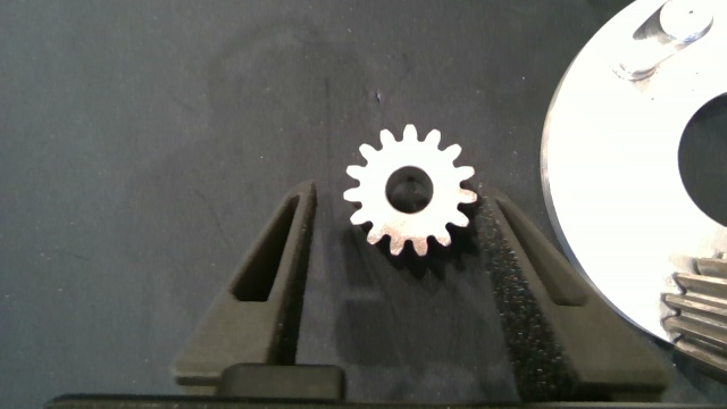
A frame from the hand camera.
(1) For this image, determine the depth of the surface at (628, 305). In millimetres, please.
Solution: 127
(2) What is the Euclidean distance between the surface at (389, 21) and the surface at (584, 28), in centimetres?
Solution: 7.5
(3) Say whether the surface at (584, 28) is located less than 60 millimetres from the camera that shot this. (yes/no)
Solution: no
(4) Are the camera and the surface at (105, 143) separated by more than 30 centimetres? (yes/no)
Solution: no
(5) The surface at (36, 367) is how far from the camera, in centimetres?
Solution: 14.9
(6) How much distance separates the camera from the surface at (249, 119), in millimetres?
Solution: 148
